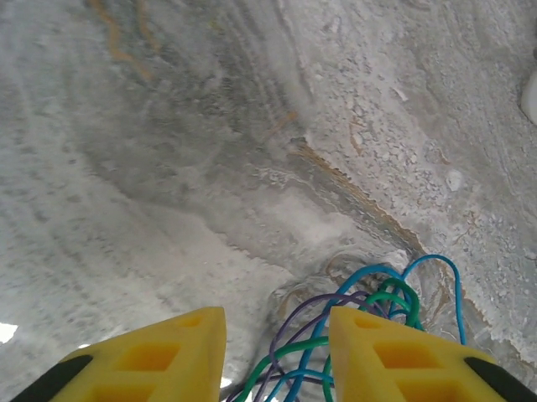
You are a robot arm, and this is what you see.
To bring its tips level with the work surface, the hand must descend 1.4 inches.
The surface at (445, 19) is 0.0 inches above the work surface.
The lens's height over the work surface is 4.6 inches.
